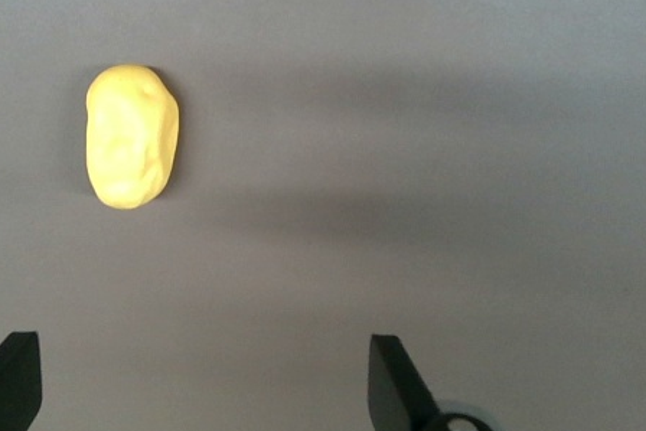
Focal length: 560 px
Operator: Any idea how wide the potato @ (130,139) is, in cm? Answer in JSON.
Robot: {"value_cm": 5.7}
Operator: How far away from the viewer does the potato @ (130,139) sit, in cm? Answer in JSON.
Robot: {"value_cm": 33.8}
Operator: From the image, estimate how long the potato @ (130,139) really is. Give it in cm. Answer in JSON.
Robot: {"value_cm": 9.0}
